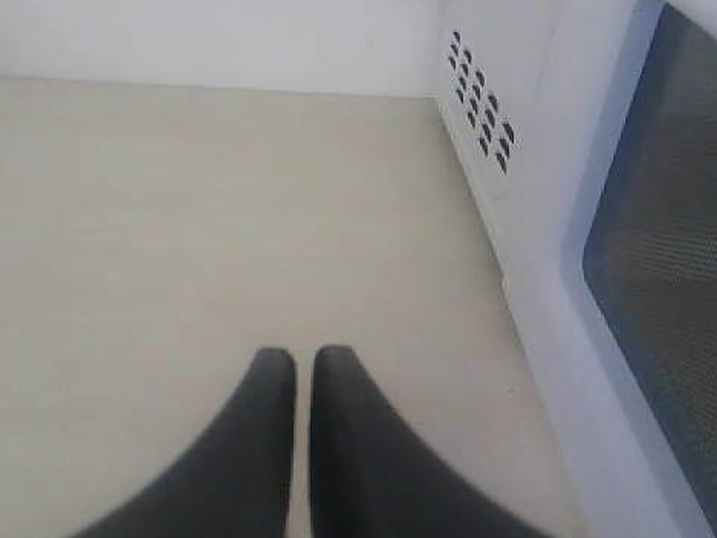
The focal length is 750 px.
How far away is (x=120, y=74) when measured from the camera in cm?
59.2

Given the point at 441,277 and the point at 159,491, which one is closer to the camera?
the point at 159,491

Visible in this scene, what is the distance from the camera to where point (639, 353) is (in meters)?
0.29

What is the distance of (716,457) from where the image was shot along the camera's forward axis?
24.7 cm

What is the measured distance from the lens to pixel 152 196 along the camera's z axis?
19.37 inches

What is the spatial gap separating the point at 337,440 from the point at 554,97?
28.5 cm

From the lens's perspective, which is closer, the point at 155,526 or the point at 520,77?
the point at 155,526

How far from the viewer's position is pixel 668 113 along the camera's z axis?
0.27 meters

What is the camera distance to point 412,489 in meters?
0.08

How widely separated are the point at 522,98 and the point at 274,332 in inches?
6.89

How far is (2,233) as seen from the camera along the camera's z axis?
17.58 inches

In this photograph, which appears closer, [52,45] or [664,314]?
[664,314]

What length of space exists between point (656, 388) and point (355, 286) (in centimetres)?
18.8

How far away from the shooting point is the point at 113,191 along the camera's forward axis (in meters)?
0.49

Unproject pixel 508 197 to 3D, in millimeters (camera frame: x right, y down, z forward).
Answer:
(79, -38, 403)

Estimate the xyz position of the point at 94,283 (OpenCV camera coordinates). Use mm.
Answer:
(-148, 8, 416)

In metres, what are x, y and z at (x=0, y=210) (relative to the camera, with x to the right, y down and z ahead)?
(-0.227, -0.037, 0.466)

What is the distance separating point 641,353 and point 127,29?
1.472ft

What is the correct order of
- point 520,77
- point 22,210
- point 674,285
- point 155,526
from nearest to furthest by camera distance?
point 155,526
point 674,285
point 520,77
point 22,210

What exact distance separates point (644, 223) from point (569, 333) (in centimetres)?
6.2

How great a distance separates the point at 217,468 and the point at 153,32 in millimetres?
549

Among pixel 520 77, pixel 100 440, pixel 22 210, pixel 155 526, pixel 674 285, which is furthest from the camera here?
pixel 22 210

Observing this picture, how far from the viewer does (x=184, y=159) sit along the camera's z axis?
53.6cm
